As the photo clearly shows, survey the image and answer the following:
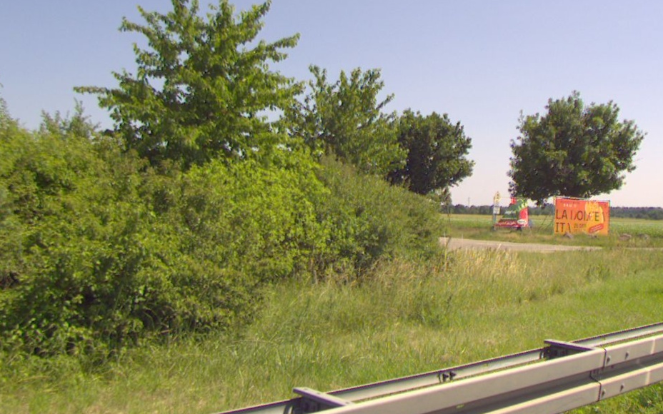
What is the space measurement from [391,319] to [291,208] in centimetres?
439

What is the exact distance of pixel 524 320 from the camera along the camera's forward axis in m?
10.8

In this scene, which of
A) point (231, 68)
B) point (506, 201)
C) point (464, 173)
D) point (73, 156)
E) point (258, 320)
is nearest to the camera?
point (73, 156)

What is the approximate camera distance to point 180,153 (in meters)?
12.2

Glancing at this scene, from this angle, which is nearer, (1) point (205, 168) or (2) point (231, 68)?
(1) point (205, 168)

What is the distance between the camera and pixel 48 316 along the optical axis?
710 centimetres

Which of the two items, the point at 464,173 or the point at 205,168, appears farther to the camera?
the point at 464,173

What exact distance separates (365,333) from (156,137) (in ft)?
17.7

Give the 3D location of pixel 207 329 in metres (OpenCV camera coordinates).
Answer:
(-1.47, 1.41, 8.45)

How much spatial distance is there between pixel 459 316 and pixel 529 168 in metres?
48.6

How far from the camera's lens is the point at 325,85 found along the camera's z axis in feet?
74.8

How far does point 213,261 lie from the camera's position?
27.5ft

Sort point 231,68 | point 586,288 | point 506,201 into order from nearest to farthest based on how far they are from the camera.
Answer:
point 231,68
point 586,288
point 506,201

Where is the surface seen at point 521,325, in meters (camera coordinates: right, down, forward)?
(2.81, 1.69, 10.40)

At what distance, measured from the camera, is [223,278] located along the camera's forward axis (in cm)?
823

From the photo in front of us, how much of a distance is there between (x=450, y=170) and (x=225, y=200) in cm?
6640

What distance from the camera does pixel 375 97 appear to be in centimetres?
2298

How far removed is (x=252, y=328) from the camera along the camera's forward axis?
8629 millimetres

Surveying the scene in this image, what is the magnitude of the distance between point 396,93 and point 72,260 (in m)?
17.1

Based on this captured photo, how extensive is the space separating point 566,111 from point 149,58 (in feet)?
163

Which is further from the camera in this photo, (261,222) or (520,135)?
(520,135)

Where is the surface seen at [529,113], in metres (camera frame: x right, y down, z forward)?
(17.21, -7.87, 61.56)

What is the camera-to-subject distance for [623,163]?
56286mm
